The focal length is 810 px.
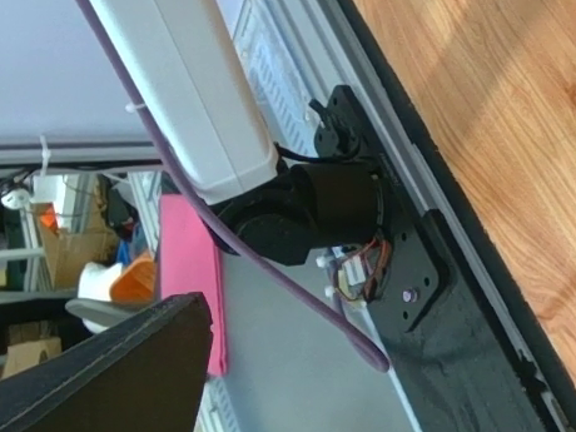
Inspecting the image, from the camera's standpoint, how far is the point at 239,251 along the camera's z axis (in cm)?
53.7

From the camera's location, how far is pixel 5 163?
2.907 ft

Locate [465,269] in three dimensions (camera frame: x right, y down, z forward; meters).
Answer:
(0.118, 0.036, 0.524)

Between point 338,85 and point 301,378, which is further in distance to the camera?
point 301,378

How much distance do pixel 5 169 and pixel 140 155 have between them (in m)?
0.135

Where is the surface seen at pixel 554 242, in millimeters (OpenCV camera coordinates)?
(153, 15, 445)

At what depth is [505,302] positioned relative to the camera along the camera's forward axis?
494mm

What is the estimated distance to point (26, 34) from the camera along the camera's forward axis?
2.596ft

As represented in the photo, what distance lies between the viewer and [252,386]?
2.946 feet

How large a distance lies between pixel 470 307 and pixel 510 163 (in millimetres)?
102

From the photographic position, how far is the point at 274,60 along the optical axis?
782 mm

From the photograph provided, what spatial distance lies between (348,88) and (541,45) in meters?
0.224

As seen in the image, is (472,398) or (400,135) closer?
(472,398)

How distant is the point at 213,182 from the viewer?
0.493 meters

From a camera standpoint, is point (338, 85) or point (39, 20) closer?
point (338, 85)

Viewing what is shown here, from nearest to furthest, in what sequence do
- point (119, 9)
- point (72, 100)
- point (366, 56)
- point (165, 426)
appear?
point (165, 426)
point (119, 9)
point (366, 56)
point (72, 100)

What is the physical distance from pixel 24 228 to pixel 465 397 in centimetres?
414.2

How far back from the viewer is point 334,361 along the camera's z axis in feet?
2.316

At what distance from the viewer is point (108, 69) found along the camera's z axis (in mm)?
850

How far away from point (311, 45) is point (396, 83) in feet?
0.454

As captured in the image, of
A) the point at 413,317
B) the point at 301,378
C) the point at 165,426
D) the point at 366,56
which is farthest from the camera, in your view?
the point at 301,378

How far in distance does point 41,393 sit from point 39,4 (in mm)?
724

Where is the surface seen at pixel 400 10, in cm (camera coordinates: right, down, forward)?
(8.2, -14.9, 57.9)
